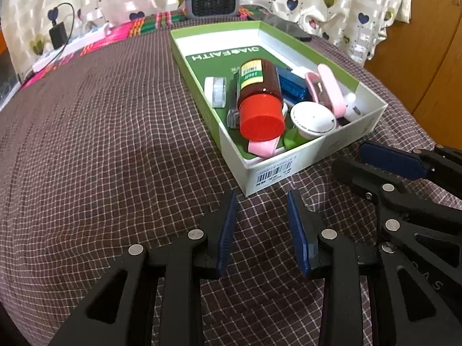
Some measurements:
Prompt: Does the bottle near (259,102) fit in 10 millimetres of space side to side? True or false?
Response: false

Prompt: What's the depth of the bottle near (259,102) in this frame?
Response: 11.4 centimetres

